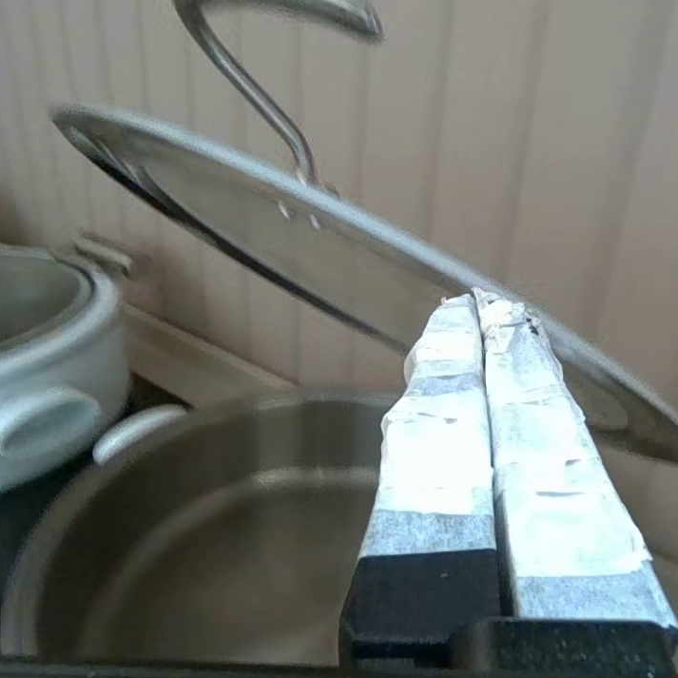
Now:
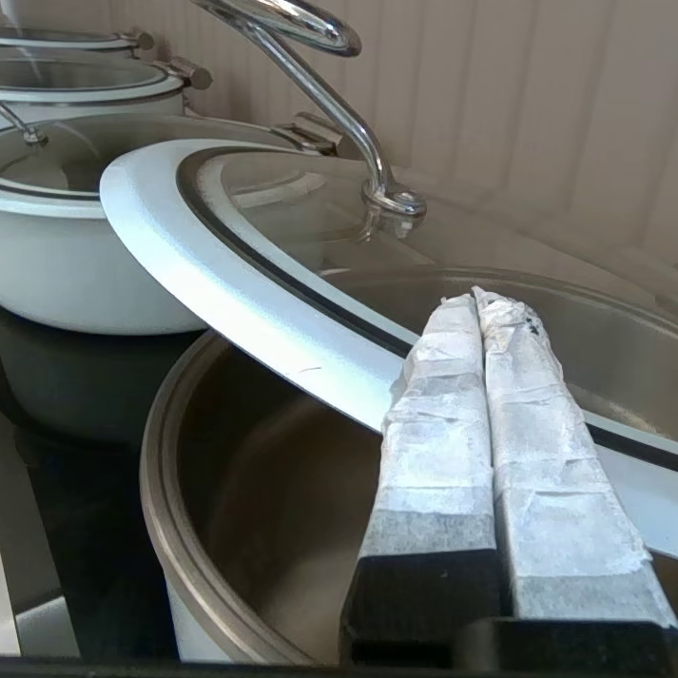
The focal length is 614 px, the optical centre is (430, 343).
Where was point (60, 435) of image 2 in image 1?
out of view
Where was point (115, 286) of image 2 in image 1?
out of view
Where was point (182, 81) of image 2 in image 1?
out of view
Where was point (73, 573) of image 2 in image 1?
out of view
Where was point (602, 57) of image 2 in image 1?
[360, 190]
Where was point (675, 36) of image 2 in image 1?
[414, 178]
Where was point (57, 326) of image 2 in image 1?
out of view
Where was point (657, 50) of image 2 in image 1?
[403, 188]
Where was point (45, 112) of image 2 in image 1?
out of view
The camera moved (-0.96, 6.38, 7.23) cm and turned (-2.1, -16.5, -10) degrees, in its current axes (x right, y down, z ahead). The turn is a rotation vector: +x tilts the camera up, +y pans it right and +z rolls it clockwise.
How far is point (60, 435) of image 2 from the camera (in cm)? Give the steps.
Match in image 1: out of view, so can't triangulate
Estimated depth: about 38.8 cm
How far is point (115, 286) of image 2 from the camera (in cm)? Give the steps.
Match in image 1: out of view, so can't triangulate
Estimated depth: about 47.4 cm
